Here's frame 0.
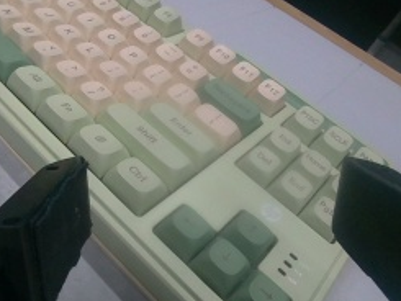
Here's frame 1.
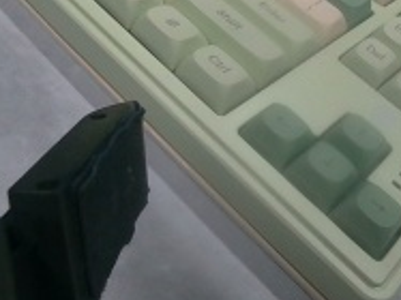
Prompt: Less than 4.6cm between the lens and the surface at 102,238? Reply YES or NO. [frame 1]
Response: NO.

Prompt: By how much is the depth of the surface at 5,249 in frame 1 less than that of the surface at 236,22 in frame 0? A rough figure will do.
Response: 29cm.

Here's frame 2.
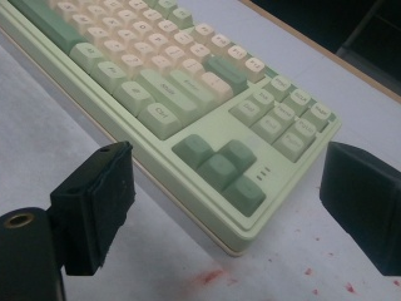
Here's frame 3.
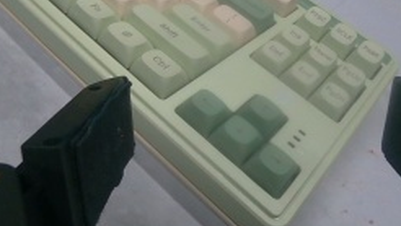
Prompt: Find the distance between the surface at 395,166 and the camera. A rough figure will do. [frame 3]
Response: 9cm.

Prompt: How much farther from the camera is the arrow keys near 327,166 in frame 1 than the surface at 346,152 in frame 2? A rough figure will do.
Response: 5cm.

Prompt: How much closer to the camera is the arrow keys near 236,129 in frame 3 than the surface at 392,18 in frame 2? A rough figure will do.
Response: 111cm.

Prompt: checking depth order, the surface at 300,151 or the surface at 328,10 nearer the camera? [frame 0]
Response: The surface at 300,151.

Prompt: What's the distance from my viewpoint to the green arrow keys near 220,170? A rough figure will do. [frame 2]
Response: 15cm.

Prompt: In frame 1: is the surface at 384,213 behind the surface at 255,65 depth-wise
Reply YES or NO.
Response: NO.

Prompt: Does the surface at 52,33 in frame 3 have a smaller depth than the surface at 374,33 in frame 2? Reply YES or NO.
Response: YES.

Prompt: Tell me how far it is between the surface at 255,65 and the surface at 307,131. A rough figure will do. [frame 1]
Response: 3cm.

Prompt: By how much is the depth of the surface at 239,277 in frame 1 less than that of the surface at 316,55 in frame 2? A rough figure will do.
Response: 25cm.

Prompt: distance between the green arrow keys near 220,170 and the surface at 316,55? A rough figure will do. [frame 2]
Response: 32cm.

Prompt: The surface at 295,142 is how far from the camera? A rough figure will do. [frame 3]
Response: 16cm.

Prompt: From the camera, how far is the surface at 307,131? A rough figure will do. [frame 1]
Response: 14cm.

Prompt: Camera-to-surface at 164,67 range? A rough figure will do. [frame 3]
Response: 16cm.

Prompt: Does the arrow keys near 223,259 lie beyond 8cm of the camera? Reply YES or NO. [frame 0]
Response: YES.

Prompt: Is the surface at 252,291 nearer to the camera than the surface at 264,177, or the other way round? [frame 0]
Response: The surface at 252,291.

